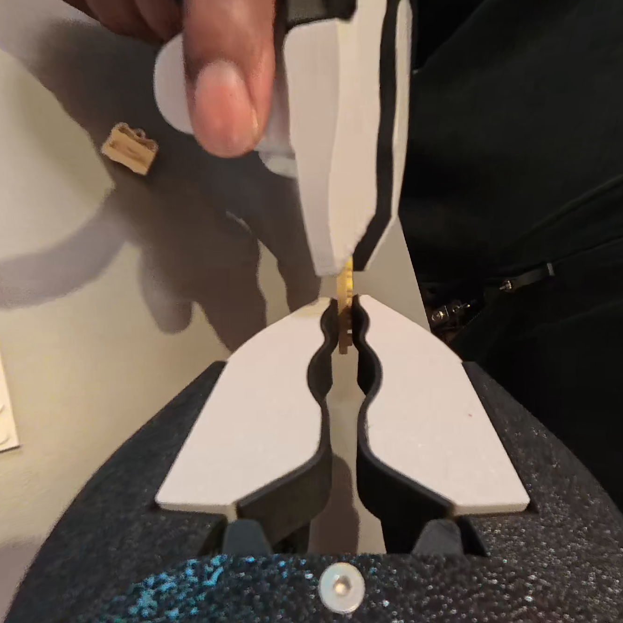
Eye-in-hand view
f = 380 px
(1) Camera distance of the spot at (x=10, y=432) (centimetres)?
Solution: 11 centimetres
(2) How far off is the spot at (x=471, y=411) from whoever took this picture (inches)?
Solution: 3 inches
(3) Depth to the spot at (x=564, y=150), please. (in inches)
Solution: 8 inches
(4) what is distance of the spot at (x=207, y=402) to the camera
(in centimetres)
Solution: 8 centimetres
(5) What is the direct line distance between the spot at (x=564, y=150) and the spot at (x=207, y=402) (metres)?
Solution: 0.23 metres
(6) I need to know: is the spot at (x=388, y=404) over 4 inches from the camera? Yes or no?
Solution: No
